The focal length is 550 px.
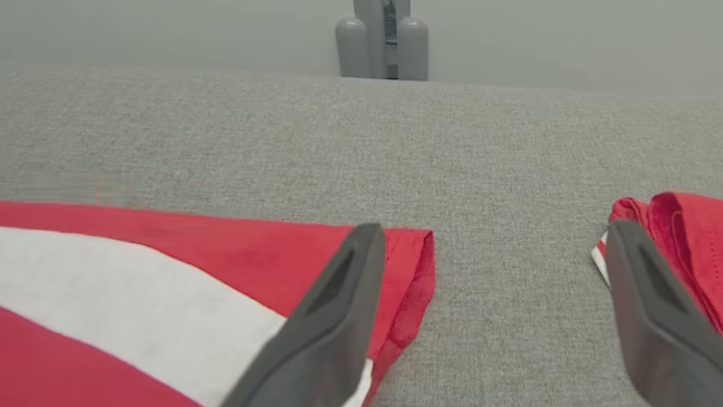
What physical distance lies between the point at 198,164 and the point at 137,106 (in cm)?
7.8

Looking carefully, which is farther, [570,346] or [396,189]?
[396,189]

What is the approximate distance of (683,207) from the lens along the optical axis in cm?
21.3

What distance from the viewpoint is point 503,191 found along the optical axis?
0.958 ft

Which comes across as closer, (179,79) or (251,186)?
(251,186)

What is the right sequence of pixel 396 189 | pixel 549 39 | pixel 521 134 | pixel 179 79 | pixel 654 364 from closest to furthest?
pixel 654 364, pixel 396 189, pixel 521 134, pixel 179 79, pixel 549 39

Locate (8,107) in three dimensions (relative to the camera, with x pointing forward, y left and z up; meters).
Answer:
(0.371, 0.206, 0.058)

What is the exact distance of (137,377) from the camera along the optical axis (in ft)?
0.567

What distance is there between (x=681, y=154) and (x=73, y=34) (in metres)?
0.721

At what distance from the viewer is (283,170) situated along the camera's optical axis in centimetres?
31.1

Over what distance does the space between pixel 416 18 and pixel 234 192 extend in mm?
471

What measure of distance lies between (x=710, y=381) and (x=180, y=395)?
0.469 feet

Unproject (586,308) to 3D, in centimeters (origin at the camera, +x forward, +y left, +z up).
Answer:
(23.7, -9.8, -4.8)

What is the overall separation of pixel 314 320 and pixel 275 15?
0.667 metres

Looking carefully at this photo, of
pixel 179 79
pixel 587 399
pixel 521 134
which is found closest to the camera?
pixel 587 399

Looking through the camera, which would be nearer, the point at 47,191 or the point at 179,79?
the point at 47,191

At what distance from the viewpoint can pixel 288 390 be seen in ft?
0.250

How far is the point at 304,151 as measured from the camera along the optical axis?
0.324 m

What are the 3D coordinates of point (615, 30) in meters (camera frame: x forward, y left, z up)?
(0.654, -0.322, 0.221)

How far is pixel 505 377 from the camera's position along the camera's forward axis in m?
0.219

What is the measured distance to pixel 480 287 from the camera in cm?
24.9

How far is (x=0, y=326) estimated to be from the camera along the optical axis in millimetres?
179

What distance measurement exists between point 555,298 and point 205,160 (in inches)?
7.70
